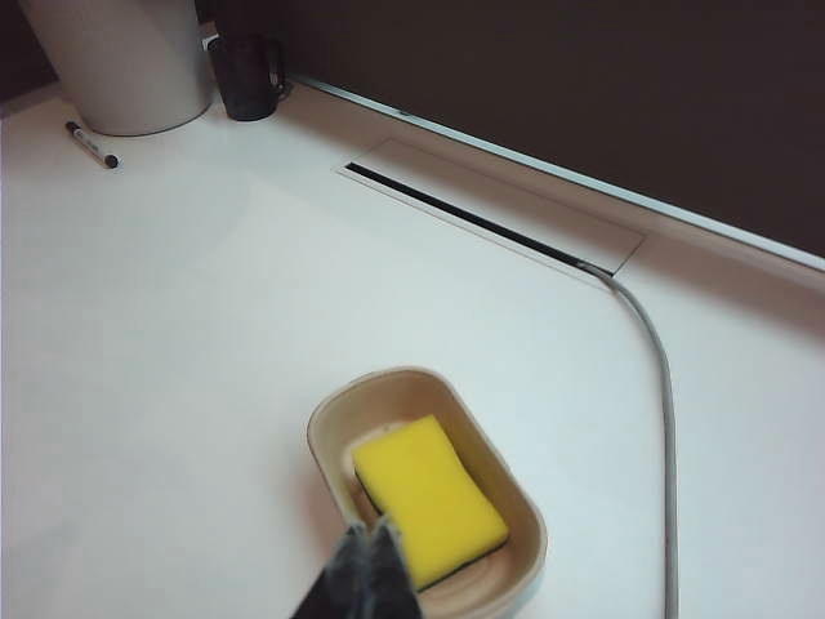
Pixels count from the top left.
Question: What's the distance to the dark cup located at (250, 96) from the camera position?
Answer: 82.9 centimetres

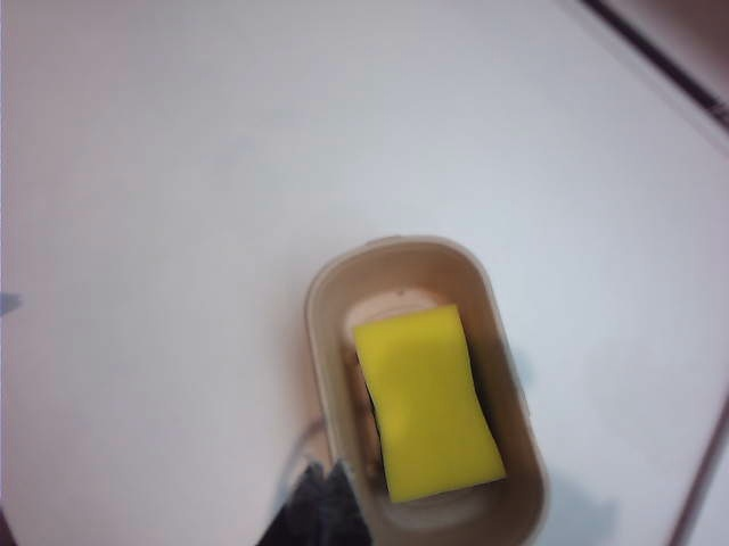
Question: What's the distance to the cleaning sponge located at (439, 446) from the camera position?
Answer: 29.8 centimetres

